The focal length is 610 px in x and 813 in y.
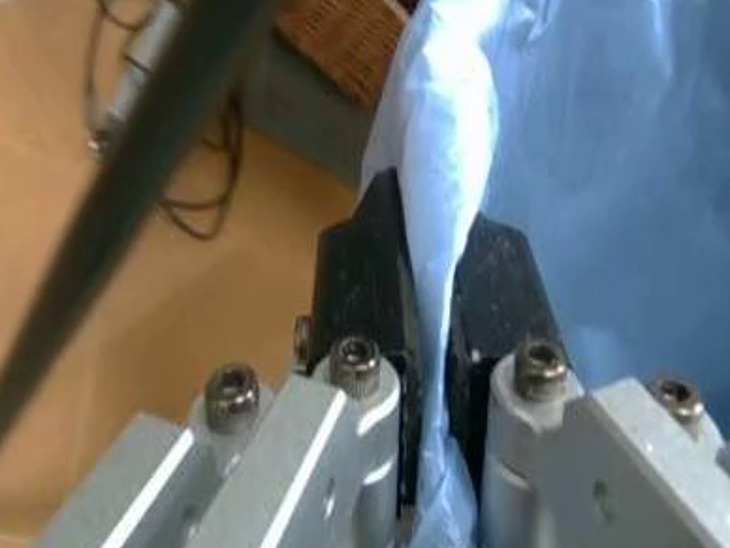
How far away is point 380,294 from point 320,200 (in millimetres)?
1097

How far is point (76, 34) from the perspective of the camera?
983 mm

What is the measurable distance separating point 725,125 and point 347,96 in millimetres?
1039

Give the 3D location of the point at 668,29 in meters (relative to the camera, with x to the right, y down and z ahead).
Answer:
(0.087, -0.052, 0.168)

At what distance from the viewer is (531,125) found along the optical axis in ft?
0.574

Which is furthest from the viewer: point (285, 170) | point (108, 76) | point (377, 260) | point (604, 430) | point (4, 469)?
point (285, 170)

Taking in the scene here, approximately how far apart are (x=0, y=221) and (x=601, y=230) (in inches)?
32.40

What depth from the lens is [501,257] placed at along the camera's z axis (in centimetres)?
11.0

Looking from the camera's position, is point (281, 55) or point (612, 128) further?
point (281, 55)

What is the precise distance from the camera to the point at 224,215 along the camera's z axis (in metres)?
1.032

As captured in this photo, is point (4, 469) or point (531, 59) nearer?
point (531, 59)

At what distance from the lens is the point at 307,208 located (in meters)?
1.159

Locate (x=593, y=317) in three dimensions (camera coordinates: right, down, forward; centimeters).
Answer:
(8.5, 1.2, 22.5)

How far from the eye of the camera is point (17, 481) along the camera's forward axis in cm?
70.7

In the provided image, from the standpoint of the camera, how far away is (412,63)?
0.377 ft

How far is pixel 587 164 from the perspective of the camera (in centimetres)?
19.1

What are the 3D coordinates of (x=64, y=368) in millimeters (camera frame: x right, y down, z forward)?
(-384, 89, 781)

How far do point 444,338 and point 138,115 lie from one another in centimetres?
32.9

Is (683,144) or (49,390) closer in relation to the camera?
(683,144)

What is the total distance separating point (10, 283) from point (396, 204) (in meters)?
0.810

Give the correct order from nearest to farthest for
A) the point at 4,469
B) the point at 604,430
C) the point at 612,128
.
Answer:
the point at 604,430 < the point at 612,128 < the point at 4,469

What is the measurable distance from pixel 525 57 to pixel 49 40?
995 millimetres

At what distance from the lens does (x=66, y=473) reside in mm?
739
